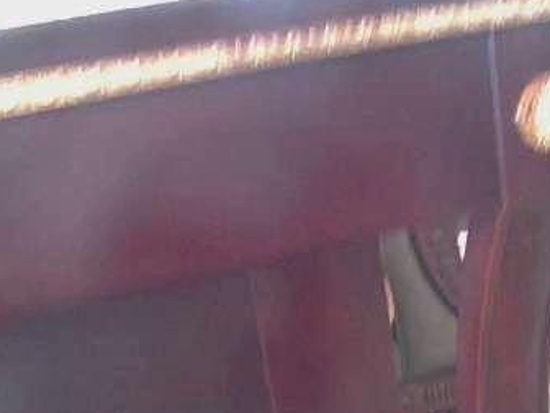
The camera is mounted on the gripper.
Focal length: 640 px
Prompt: what is distance of the point at column 31, row 87 to the camera
A. 10.3 cm B. 33.7 cm C. 18.6 cm
Response: B

Prompt: The point at column 465, row 30 closer than 87 cm to the lens?
A. No B. Yes
Response: B

Prompt: quick q: the point at column 172, row 154 under 20 cm from the cam?
A. No B. Yes
Response: A

